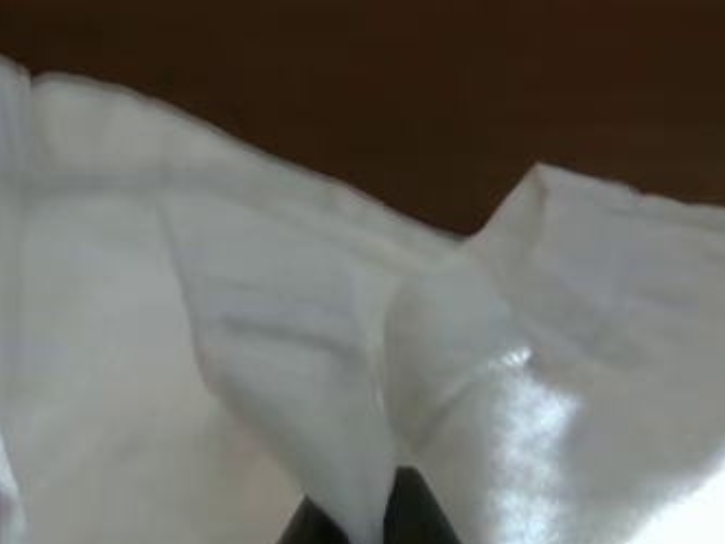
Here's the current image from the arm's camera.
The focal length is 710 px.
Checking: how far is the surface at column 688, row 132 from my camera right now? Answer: ~31.1 centimetres
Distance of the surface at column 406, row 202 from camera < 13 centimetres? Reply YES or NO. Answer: NO
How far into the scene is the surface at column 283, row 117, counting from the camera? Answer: ~23.9 centimetres
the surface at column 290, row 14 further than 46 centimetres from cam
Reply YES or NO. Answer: NO
